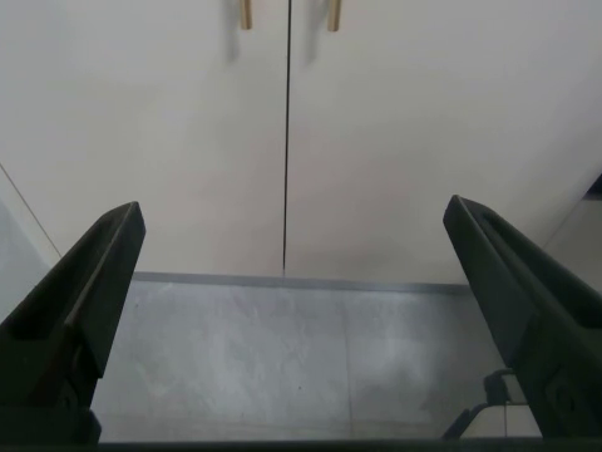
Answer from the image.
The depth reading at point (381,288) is 89 cm.
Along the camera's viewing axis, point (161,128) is 50 cm out.
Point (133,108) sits 48 cm from the camera.
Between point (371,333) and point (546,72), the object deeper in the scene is point (371,333).
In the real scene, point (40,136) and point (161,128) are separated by 17 cm, point to point.
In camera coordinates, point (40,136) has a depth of 51 cm.
